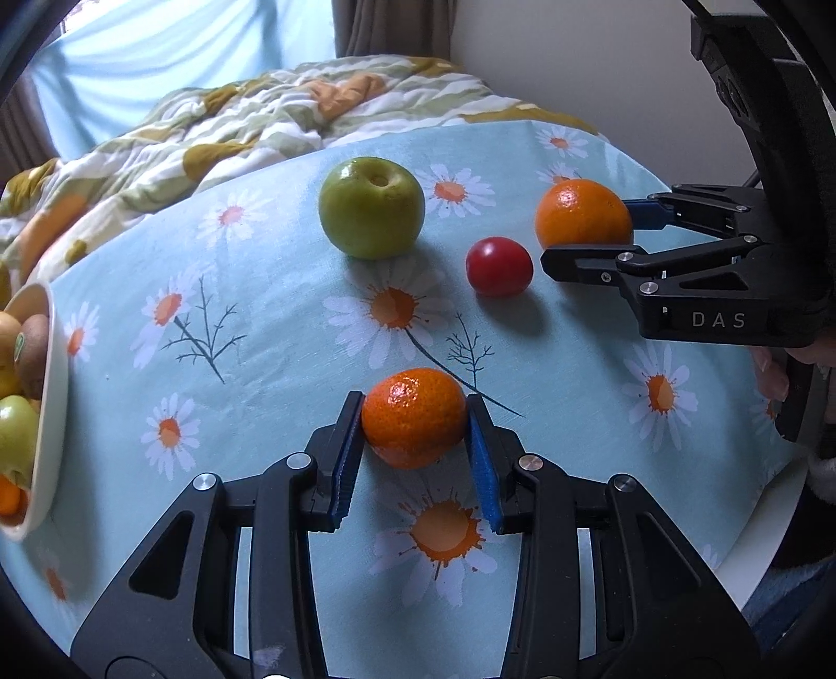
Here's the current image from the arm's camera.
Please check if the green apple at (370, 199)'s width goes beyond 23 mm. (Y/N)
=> Y
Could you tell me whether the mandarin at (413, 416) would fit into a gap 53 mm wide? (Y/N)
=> Y
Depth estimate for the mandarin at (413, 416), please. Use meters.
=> ~0.096 m
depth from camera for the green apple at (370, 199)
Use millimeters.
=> ~130 mm
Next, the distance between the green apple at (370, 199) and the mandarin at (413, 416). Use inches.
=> ~3.5 in
